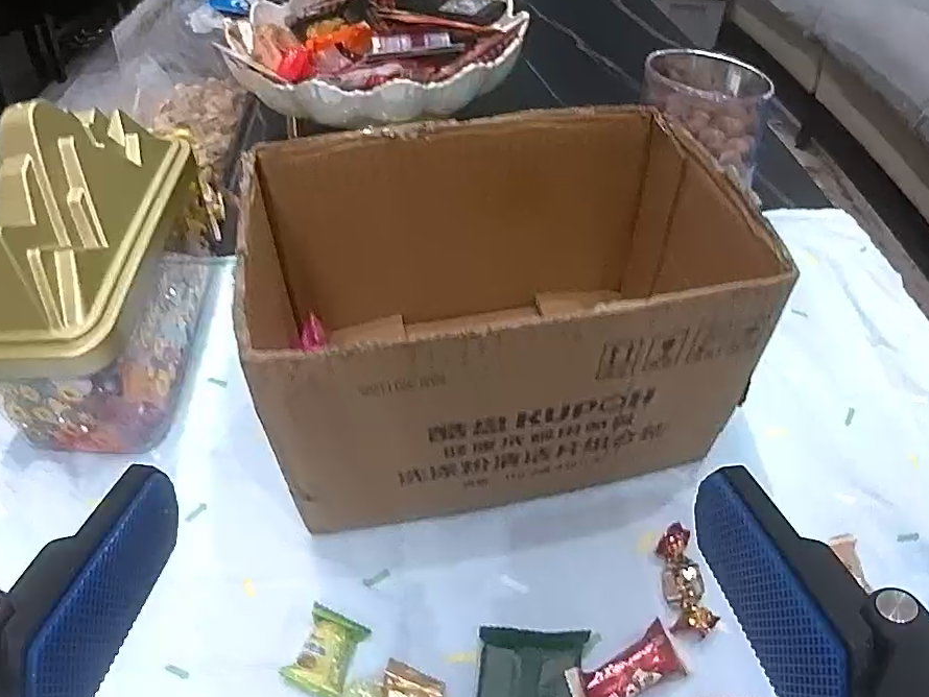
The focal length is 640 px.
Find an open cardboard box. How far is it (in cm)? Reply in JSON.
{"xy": [518, 406], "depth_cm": 26.3}
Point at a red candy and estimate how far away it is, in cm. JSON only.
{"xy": [624, 662], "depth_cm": 25.3}
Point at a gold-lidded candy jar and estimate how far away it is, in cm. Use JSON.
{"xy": [79, 259], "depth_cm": 30.7}
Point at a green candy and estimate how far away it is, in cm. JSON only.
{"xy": [325, 638], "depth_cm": 27.2}
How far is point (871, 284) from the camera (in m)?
0.435
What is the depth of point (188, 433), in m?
0.373
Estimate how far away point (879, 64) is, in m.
0.923
